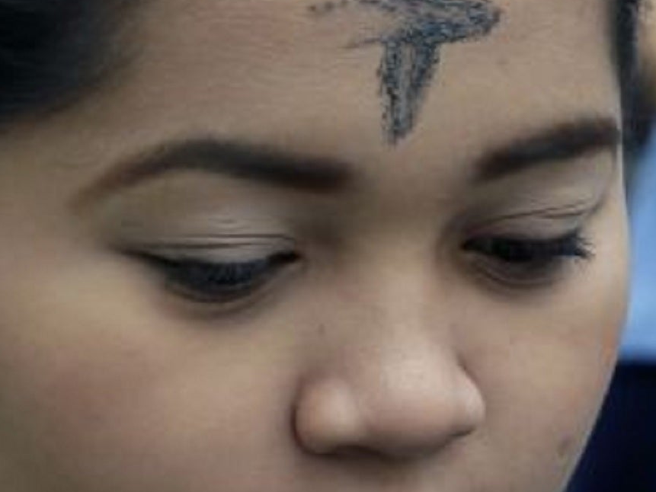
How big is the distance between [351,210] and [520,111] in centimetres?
13

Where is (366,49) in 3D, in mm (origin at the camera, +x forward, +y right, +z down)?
(1641, 22, -113)

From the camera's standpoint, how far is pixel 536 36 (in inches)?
67.1

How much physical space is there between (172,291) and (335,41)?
0.17 m

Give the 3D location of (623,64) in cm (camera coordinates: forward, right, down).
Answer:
(185, 19, -12)

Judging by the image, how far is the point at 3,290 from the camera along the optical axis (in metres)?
1.64

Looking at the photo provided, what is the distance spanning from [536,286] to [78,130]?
287 millimetres

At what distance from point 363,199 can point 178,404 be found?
0.16m

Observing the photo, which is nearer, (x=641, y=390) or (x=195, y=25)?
(x=195, y=25)

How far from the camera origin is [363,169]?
162 centimetres

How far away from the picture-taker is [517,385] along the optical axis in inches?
66.1

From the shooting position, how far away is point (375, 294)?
1.62m

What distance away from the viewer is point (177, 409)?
5.24 feet

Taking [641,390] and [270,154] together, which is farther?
[641,390]

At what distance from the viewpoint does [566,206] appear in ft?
5.60

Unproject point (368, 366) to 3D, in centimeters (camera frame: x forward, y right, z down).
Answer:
(161, 2, 7)

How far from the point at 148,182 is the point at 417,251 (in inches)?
6.2

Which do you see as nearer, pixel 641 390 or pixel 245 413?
pixel 245 413

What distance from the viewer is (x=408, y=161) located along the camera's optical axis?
1626 millimetres

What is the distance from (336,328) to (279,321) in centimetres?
3

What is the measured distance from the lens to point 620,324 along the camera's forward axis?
5.78 feet
